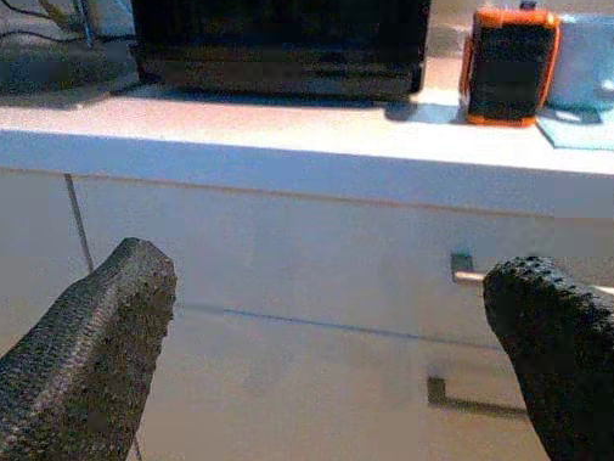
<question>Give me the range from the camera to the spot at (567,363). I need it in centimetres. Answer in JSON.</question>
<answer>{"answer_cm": 7.8}</answer>
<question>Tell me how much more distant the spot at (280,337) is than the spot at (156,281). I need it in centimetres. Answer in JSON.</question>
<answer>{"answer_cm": 35.2}</answer>
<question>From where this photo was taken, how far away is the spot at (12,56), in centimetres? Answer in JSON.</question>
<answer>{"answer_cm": 79.6}</answer>
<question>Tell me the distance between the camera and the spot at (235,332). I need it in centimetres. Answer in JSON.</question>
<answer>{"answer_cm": 45.0}</answer>
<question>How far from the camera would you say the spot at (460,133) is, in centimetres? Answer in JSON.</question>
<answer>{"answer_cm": 38.4}</answer>
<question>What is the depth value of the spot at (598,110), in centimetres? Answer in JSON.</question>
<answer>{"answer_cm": 42.7}</answer>
